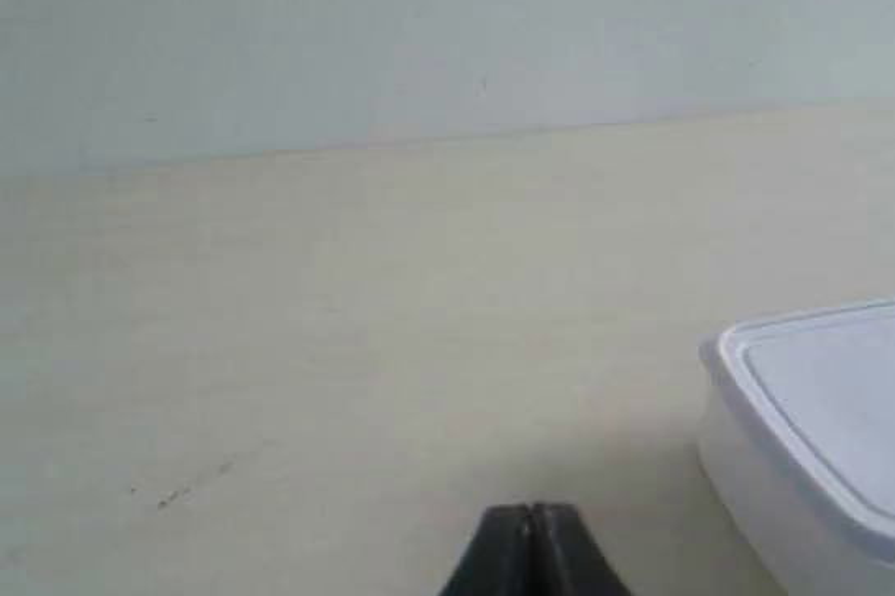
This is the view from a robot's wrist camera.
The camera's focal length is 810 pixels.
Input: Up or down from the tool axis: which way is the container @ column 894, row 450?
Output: down
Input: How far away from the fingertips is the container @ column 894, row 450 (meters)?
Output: 0.223 m
